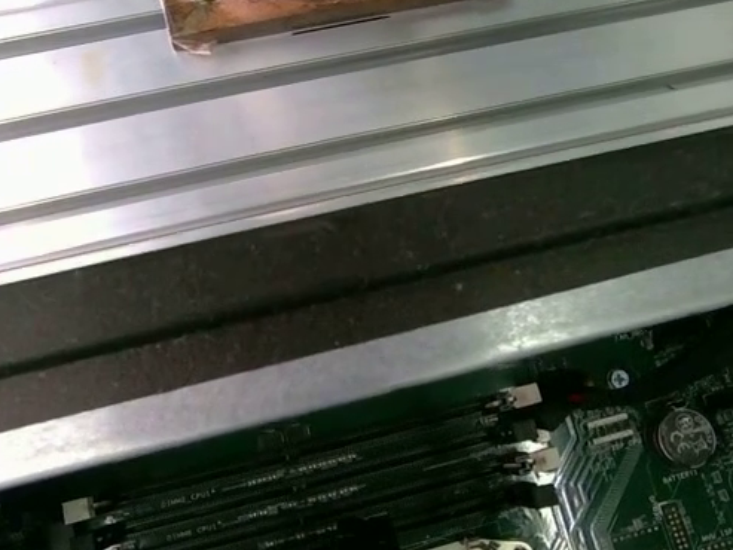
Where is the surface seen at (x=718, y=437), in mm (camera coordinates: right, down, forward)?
(124, 57, 208)

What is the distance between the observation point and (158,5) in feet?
0.867

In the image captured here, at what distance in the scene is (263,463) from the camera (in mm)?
192

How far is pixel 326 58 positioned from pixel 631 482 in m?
0.208

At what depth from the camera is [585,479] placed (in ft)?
0.654

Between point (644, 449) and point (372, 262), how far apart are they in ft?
0.611

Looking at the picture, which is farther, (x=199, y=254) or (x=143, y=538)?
(x=143, y=538)

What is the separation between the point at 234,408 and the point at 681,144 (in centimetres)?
5.3

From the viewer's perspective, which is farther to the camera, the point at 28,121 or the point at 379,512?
the point at 28,121

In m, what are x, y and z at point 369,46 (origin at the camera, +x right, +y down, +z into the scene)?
(0.001, -0.102, 0.266)

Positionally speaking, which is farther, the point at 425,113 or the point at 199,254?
the point at 425,113

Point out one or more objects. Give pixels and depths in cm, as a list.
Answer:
- case wall (314, 366): 5.6 cm

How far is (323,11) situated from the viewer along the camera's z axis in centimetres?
26.0

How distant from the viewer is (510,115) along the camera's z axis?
26.3 cm

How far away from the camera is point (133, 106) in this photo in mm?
250

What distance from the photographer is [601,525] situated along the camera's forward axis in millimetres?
196

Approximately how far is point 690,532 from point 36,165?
0.283 meters

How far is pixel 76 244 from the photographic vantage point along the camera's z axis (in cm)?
23.2
